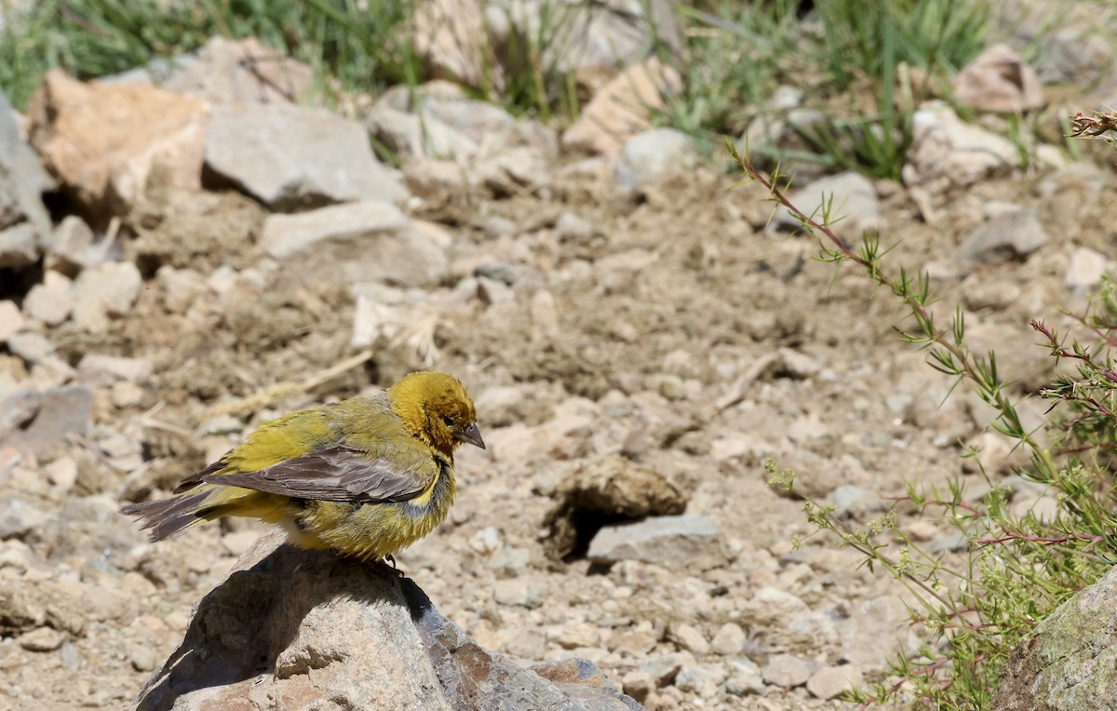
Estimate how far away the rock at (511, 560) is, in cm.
530.9
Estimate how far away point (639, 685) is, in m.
4.457
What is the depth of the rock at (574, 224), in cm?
793.4
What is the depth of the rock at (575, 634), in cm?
483.2
